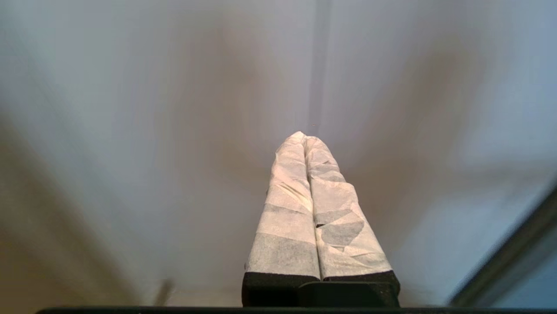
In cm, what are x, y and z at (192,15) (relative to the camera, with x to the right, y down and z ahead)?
(-8.4, -14.5, 28.2)

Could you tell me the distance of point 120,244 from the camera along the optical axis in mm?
512

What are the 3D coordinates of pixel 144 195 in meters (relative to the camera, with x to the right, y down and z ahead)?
(-0.205, 0.053, 0.438)

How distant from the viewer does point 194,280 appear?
0.651 m

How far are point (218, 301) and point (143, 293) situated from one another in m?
0.192

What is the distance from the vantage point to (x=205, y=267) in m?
0.627

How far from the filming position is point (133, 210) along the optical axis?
1.495 feet

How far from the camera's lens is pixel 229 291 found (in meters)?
0.733

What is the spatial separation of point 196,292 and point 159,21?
0.623 metres

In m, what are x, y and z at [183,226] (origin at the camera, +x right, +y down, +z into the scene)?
(-0.168, 0.118, 0.513)

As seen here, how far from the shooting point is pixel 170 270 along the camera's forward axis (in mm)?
599

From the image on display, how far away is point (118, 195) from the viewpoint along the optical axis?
43.0 cm

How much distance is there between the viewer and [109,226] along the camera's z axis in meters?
0.477

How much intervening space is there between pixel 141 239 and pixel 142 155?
19.7 cm

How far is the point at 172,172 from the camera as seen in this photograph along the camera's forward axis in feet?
1.391
